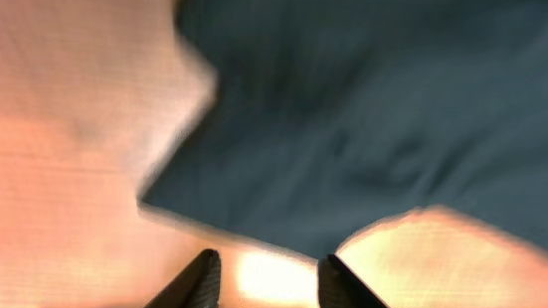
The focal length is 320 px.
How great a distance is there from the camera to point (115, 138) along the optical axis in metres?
0.197

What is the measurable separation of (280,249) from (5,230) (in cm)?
20.4

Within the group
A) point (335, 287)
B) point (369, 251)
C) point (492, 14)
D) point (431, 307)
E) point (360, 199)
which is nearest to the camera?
point (335, 287)

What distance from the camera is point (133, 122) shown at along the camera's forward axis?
0.192m

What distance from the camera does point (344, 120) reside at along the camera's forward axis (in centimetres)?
20.6

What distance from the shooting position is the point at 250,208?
9.43 inches

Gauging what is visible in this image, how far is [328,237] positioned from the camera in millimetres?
266

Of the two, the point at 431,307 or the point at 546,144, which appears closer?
the point at 546,144

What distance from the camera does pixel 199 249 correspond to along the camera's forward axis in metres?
0.259

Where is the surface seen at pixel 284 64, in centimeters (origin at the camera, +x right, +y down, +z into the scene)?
(0.6, -5.1, 18.2)

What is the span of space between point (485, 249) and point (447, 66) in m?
0.197

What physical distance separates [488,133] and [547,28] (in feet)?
0.230

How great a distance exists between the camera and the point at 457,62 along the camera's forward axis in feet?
0.627

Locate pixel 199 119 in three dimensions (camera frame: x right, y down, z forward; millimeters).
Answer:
(-45, -21, 196)

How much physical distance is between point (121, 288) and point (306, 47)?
0.250 meters

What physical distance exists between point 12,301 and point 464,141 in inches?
15.09

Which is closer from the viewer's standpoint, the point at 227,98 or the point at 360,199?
the point at 227,98

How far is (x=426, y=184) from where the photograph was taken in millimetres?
244

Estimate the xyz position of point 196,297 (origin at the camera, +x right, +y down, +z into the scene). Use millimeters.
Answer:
(-17, 31, 70)

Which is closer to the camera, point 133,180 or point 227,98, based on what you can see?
point 227,98

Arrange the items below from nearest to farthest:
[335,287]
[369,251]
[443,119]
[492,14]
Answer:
[335,287] → [492,14] → [443,119] → [369,251]

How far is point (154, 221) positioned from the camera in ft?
0.779

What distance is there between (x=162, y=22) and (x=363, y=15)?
105 mm
